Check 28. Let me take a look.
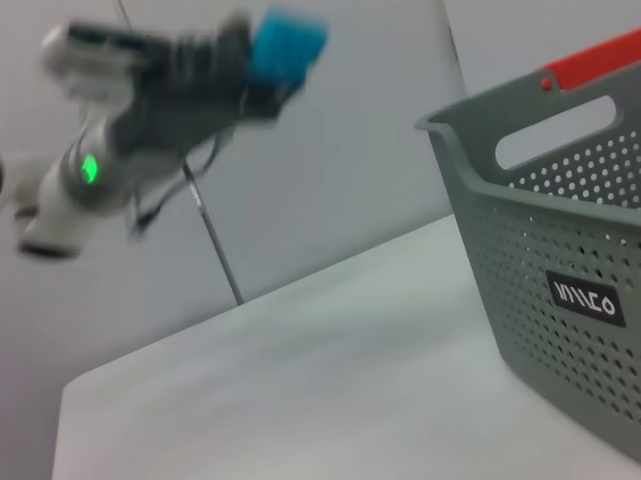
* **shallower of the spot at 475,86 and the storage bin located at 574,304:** The storage bin located at 574,304
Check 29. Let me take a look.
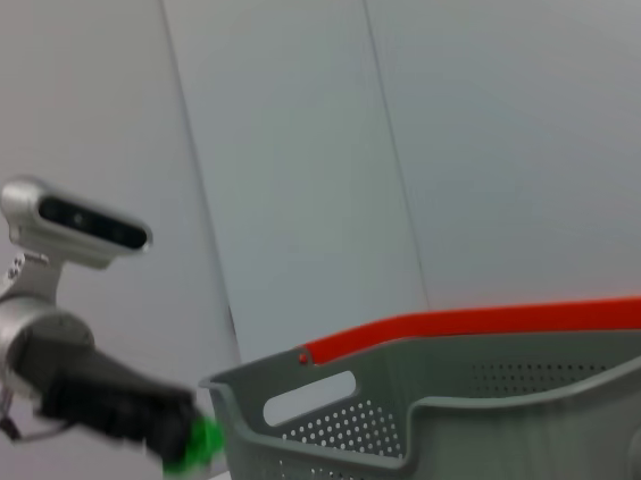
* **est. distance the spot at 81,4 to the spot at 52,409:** 25 inches
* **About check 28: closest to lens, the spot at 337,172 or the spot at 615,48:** The spot at 615,48
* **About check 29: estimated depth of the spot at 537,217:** 24 inches
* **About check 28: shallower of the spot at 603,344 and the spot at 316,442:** The spot at 603,344
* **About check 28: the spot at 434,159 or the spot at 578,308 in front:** The spot at 578,308
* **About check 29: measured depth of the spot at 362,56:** 29 inches
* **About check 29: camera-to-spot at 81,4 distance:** 37 inches
